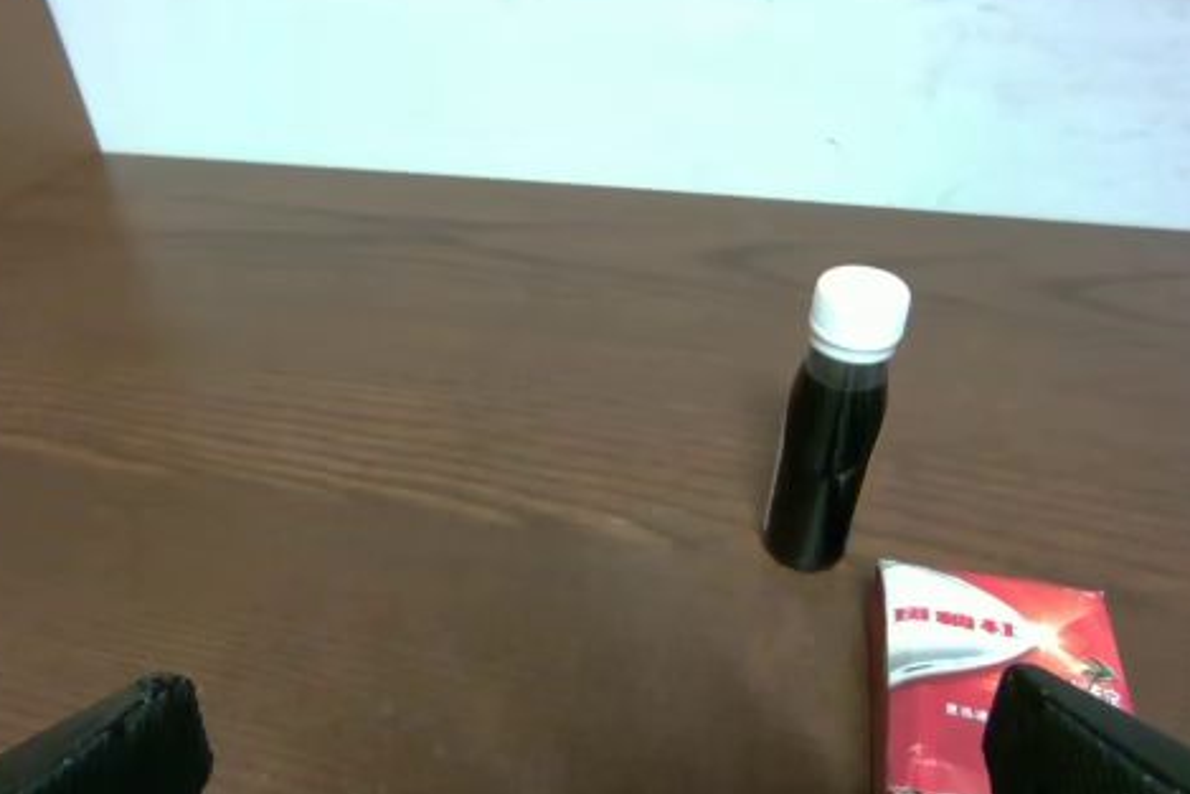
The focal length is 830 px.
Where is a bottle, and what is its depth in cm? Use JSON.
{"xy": [861, 295], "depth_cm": 25.3}
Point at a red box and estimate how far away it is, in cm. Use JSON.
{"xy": [962, 622], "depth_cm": 25.7}
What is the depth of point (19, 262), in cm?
52.7
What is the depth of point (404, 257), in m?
0.524
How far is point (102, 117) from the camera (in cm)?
66.6
